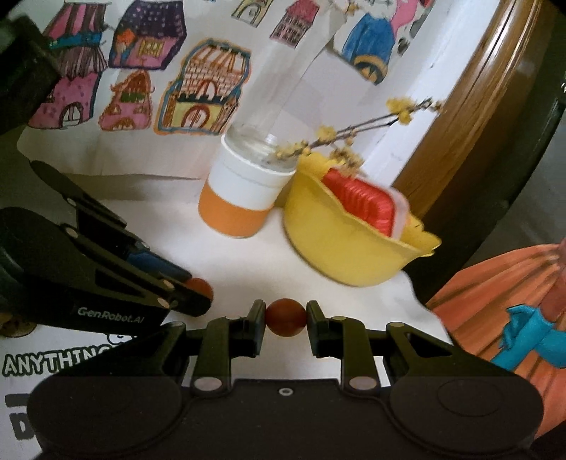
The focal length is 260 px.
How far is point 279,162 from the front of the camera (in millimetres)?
244

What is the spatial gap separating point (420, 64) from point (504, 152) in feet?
0.946

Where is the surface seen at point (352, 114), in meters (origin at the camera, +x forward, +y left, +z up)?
(0.348, -0.098, 0.191)

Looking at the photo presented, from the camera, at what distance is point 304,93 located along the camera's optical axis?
0.280m

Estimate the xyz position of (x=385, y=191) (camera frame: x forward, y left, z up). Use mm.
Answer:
(259, -104, 55)

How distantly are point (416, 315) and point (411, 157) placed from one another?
0.250m

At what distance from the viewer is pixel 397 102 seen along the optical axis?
0.219m

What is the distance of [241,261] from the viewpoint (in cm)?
26.7

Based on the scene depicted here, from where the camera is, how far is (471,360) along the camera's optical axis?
0.183 ft

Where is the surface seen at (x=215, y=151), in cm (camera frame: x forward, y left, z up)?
(27.3, 7.8, 10.3)

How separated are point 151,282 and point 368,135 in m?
0.403

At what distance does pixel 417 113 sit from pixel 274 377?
441 mm

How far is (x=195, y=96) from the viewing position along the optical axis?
21.0cm

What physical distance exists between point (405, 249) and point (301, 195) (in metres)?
0.119

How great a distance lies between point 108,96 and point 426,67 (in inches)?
18.37

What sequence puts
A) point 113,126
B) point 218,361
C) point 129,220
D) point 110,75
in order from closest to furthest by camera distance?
point 218,361 < point 110,75 < point 113,126 < point 129,220

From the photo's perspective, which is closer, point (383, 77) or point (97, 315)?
point (97, 315)

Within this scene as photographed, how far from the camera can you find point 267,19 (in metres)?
0.186

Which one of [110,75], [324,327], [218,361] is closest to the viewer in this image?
[218,361]

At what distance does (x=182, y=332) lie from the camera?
0.277 ft

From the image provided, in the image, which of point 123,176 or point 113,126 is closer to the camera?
point 113,126

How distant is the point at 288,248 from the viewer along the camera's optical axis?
0.324 metres
